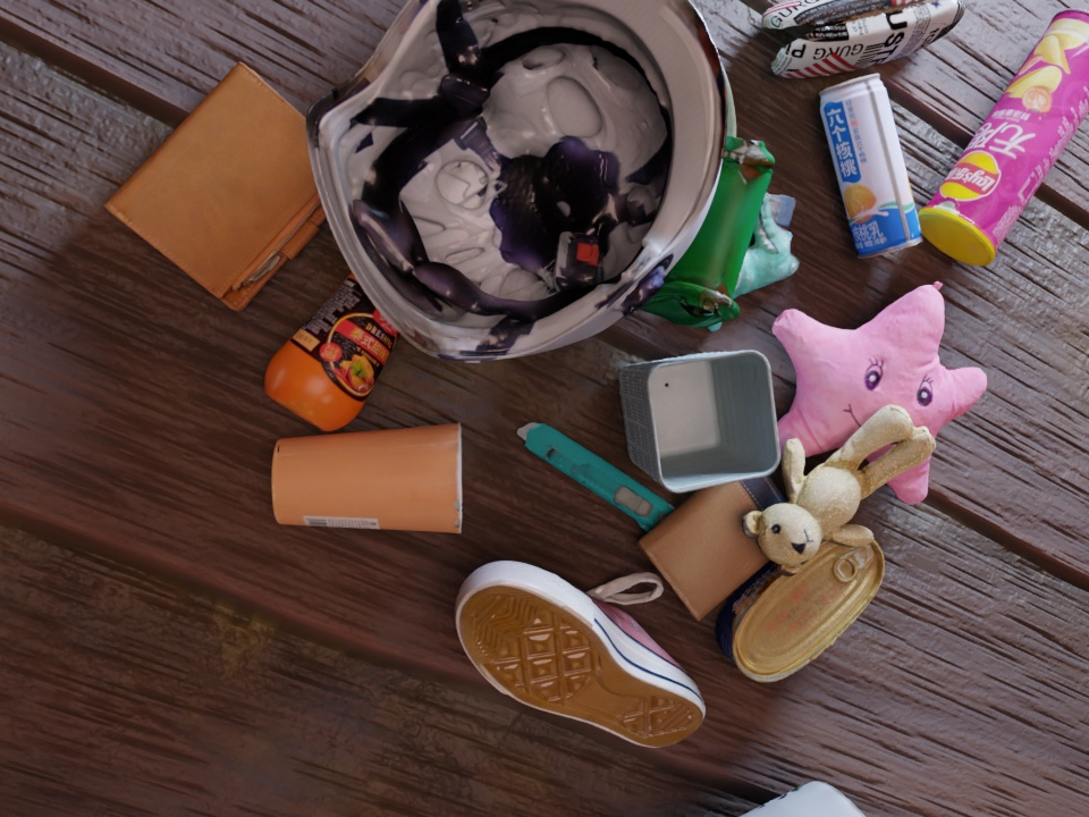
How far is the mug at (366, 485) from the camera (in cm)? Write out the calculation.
Edges: (270, 478), (462, 478)
Actual size across the line of sight ≈ 13.3 cm
Size in the image = 462 - 270 = 192 px
Focal length ≈ 1040 px
Depth = focal length · actual size / size in the image = 1040 · 13.3 / 192 = 72.0 cm
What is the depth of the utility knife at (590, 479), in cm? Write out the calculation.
Edges: (523, 425), (660, 521)
Actual size across the line of sight ≈ 12.8 cm
Size in the image = √((660 - 523)² + (521 - 425)²) = 167 px
Depth = focal length · actual size / size in the image = 1040 · 12.8 / 167 = 79.7 cm
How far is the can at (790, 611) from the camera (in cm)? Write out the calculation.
Edges: (732, 661), (875, 542)
Actual size across the line of sight ≈ 15.0 cm
Size in the image = √((875 - 732)² + (661 - 542)²) = 186 px
Depth = focal length · actual size / size in the image = 1040 · 15.0 / 186 = 83.9 cm
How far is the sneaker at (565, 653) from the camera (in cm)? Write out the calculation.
Edges: (456, 596), (704, 719)
Actual size across the line of sight ≈ 20.4 cm
Size in the image = √((704 - 456)² + (719 - 596)²) = 277 px
Depth = focal length · actual size / size in the image = 1040 · 20.4 / 277 = 76.6 cm
